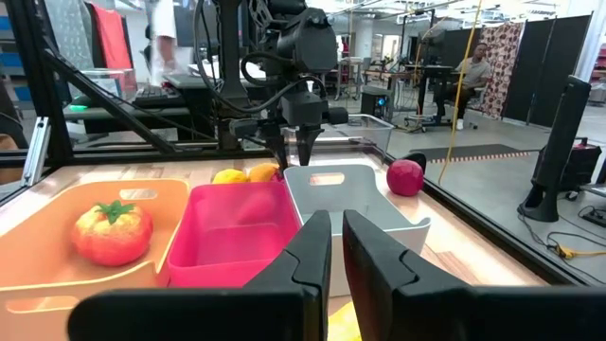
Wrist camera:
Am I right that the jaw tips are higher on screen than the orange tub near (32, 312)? yes
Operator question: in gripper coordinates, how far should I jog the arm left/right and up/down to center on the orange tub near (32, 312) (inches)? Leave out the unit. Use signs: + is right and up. (-8.2, -4.6)
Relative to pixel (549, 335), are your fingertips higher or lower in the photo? higher
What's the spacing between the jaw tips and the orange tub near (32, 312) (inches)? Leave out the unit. 9.9
